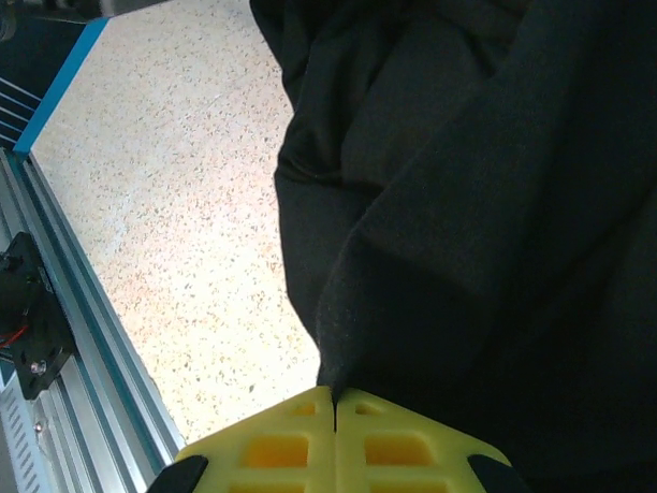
The range from the camera to the surface at (x=487, y=447) is 0.064 m.
The surface at (x=585, y=428) lies at roughly 0.136 m from the camera.
The surface at (x=222, y=264) and the surface at (x=140, y=87) sit about 0.257 m from each other.
From the lens, the surface at (x=504, y=438) is about 0.141 m away.
Of the surface at (x=140, y=87) and the surface at (x=35, y=453), the more distant from the viewpoint is the surface at (x=140, y=87).
Relative to the surface at (x=222, y=264), the surface at (x=166, y=179) is further back by 0.067 m.
The surface at (x=585, y=428) lies at a distance from the surface at (x=166, y=179) of about 0.341 m.
